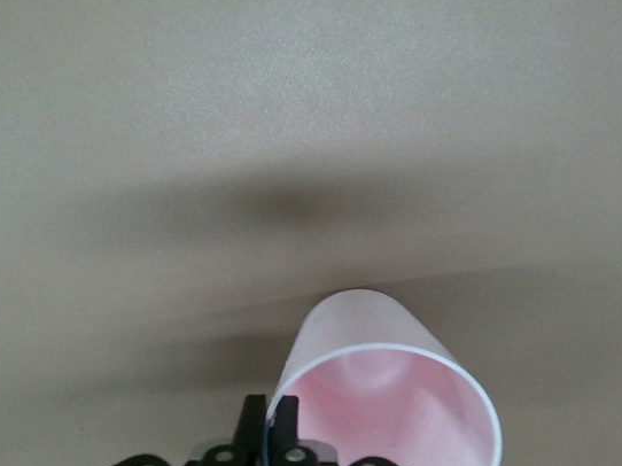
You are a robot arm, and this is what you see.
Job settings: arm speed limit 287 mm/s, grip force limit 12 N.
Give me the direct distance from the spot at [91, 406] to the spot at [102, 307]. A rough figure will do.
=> 2 inches
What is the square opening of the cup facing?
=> The cup's opening is round, not square, and it faces towards the camera.
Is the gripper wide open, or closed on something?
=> It is closed on the rim of a cup.
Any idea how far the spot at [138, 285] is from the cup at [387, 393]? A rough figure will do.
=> 5 inches
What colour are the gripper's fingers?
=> Black
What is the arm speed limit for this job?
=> The arm speed limit is 287 mm/s.
